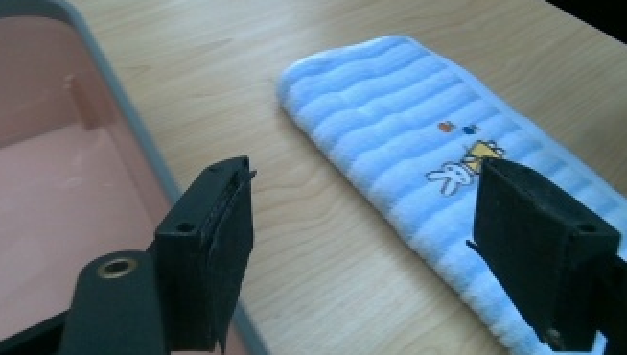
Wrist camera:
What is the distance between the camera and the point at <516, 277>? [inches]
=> 3.2
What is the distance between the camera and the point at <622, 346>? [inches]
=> 2.4
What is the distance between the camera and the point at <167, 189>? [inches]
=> 5.7
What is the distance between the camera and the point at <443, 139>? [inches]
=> 10.5
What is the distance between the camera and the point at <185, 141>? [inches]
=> 10.9
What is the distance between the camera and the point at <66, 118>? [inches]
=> 10.5
